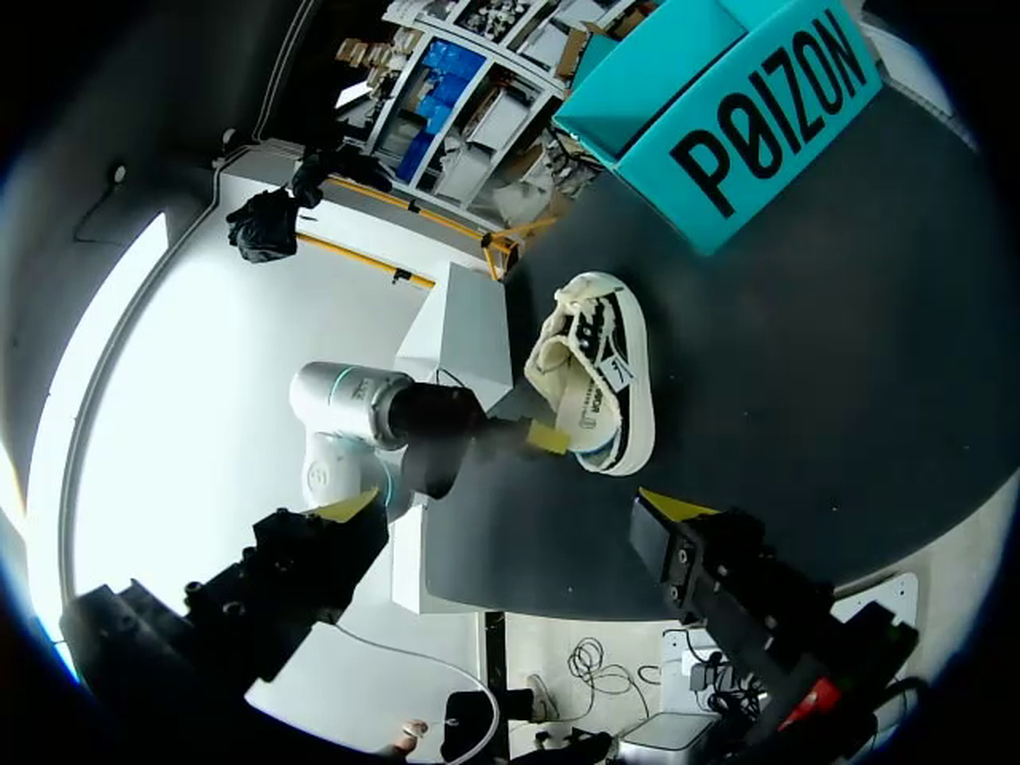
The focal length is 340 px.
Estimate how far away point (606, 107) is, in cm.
37.5
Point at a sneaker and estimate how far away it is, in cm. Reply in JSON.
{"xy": [600, 354], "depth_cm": 32.0}
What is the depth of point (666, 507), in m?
0.086
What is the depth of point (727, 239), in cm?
28.1
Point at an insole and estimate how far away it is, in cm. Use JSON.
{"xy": [585, 418], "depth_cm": 32.6}
